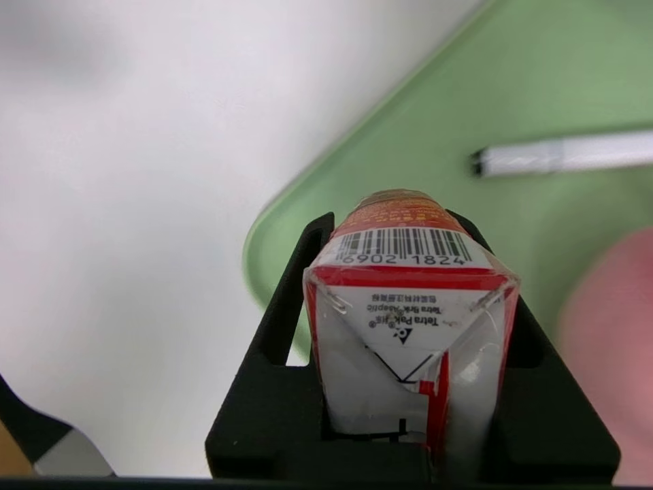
Comparing how far the small red drink carton at pixel (409, 299) and the point at (116, 305) are from the camera, the farther is the point at (116, 305).
The straight-line distance between the small red drink carton at pixel (409, 299) and the white marker at pixel (622, 152) is 18.7 cm.
The extra depth of the white marker at pixel (622, 152) over the point at (232, 408) is 12.2 cm.
Comparing the point at (446, 368) with the point at (286, 197), the nearer to the camera is the point at (446, 368).
Along the camera's viewing axis, the point at (290, 34) is 24.6 cm out.
The depth of the point at (475, 43) is 22.2 cm.
The range from the camera to the point at (564, 120) is 21.2 cm.
